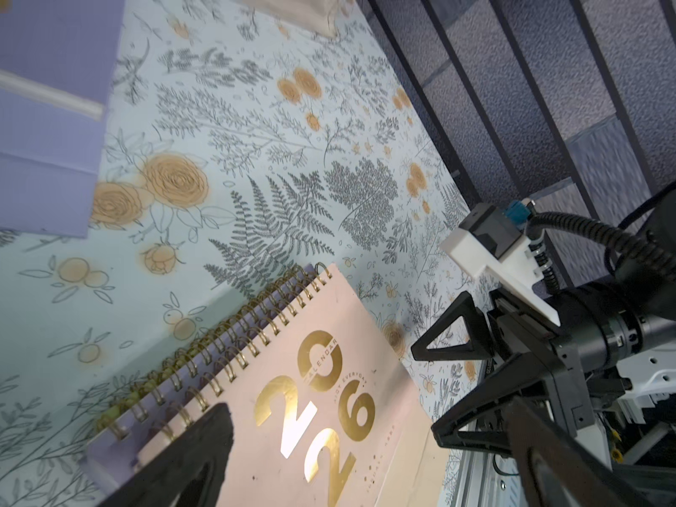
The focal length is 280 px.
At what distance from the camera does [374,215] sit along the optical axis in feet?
1.177

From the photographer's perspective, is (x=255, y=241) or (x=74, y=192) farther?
(x=255, y=241)

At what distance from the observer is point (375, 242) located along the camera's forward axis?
344mm

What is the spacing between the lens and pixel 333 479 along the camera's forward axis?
0.589ft

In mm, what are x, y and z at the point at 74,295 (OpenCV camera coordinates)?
(-137, 21, 166)

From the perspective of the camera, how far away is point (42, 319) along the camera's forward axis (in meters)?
0.156

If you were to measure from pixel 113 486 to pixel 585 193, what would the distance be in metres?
0.715

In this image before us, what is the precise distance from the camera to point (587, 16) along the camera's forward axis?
1.329ft

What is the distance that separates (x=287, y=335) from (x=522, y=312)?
17.2 centimetres

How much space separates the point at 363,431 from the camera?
0.203 m

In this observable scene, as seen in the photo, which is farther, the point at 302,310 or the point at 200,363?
the point at 302,310

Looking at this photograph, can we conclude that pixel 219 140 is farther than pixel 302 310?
Yes

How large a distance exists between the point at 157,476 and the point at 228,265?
0.533 feet

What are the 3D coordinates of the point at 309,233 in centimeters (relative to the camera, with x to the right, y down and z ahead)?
(-2.5, -1.9, 28.2)

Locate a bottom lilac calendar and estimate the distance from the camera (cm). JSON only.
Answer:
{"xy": [105, 460], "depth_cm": 13.1}

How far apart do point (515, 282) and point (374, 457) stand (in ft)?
0.505

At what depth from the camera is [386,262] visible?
0.344 m

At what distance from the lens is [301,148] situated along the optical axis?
31.2cm
